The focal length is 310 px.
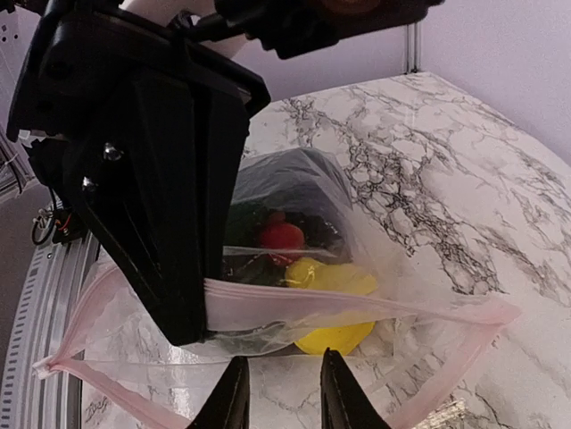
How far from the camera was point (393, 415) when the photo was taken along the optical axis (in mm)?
186

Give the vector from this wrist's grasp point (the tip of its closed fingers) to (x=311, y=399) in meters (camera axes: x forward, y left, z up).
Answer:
(0.114, -0.025, -0.093)

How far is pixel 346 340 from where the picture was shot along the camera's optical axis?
0.191 m

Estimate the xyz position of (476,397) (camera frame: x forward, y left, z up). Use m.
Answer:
(0.177, -0.156, -0.145)

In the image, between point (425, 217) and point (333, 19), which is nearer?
point (333, 19)

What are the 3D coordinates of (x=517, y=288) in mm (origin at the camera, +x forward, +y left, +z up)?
(230, -233, -74)

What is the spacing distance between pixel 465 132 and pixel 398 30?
0.375 m

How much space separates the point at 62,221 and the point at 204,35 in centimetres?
45.4

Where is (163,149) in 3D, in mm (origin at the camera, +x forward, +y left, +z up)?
(76, 30, 16)

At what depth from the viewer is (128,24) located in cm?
7.2

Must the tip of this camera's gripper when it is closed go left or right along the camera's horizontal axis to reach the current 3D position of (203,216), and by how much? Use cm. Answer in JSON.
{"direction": "left", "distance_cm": 2.3}

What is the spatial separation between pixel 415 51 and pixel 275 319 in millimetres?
790

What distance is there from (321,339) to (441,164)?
1.005 ft

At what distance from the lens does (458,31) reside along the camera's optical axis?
49.1cm

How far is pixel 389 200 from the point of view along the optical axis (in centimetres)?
34.6

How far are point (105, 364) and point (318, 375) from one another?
20.7 centimetres

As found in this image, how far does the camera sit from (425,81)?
579mm

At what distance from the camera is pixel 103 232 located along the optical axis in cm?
9.6

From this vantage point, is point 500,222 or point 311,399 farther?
point 500,222

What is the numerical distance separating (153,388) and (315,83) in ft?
2.116

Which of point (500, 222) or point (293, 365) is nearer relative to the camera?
point (293, 365)

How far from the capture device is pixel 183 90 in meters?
0.080

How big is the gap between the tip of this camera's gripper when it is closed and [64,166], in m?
0.110

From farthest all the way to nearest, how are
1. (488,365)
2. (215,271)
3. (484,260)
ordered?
(484,260) > (488,365) > (215,271)

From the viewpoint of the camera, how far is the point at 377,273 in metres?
0.280

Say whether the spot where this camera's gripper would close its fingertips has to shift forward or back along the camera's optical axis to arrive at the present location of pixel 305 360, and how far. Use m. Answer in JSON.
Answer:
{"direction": "forward", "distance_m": 0.139}

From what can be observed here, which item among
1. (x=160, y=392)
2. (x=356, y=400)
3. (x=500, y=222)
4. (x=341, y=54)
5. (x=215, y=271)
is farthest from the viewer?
(x=341, y=54)
